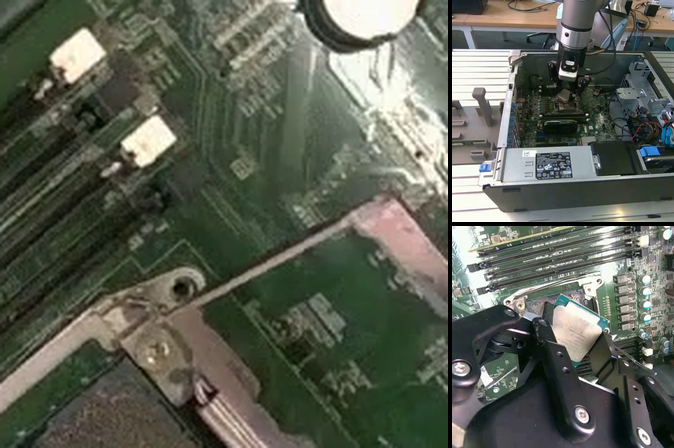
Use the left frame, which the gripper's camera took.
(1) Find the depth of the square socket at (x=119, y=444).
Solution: about 19.2 centimetres
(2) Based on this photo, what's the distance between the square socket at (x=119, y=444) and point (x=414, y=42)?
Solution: about 10.4 centimetres
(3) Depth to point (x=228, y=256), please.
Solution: about 19.9 centimetres
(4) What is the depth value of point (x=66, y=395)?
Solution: about 19.1 centimetres
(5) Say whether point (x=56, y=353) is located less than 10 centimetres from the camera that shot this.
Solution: no
